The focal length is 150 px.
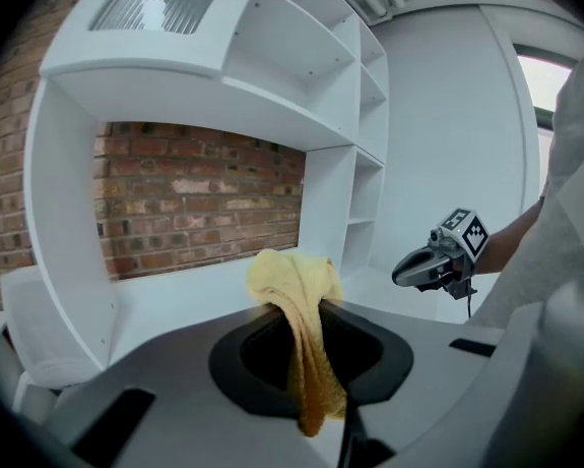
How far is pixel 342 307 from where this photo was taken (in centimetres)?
8.5

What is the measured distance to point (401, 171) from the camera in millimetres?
663

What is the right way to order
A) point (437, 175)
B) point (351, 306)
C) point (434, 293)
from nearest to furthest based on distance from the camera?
point (351, 306) → point (434, 293) → point (437, 175)

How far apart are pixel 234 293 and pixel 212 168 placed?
424mm

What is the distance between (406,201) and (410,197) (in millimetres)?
30

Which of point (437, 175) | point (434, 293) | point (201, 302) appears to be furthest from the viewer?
point (437, 175)

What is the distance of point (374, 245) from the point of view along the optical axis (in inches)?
29.68

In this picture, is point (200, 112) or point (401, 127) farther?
point (401, 127)

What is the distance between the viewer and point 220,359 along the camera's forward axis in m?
0.041

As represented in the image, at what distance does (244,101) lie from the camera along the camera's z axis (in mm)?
234

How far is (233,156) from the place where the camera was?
50.1 cm

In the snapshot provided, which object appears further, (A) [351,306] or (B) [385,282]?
(B) [385,282]

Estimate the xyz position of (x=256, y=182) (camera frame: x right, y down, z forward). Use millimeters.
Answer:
(-144, -204, 590)

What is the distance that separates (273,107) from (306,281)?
1.090 ft

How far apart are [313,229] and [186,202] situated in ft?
1.552

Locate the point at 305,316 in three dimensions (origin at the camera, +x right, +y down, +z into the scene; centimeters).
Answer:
(0.7, 4.8, 8.3)

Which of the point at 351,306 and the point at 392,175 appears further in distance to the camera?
the point at 392,175

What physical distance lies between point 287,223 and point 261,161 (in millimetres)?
312

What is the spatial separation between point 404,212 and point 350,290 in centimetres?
49.3

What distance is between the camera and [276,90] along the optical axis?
434 mm

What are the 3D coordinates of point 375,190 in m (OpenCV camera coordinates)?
(0.389, -0.202, 0.641)

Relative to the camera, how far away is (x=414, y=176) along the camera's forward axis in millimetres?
619

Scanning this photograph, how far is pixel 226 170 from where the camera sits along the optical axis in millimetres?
505
